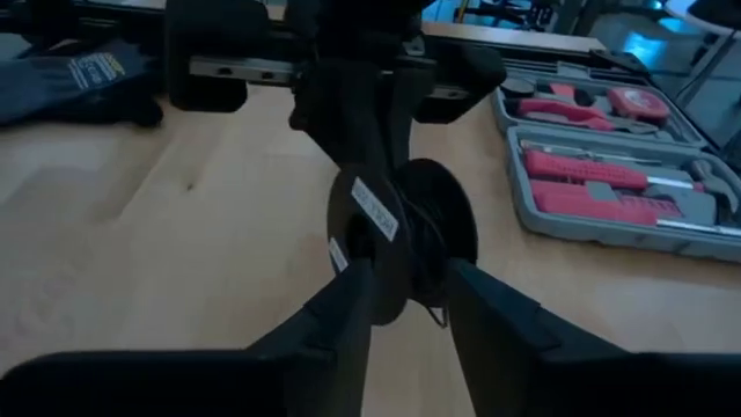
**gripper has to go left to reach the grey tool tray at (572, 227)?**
no

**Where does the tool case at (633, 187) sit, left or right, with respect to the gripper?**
right

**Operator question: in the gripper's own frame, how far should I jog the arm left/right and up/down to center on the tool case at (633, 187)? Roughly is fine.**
21cm right, 4cm down

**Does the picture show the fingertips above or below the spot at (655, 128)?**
below

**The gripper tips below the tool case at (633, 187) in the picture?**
yes

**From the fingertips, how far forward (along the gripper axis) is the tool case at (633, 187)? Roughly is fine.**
21cm

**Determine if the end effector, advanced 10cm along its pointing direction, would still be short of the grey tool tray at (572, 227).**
yes

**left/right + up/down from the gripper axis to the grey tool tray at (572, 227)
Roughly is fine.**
14cm right, 5cm down

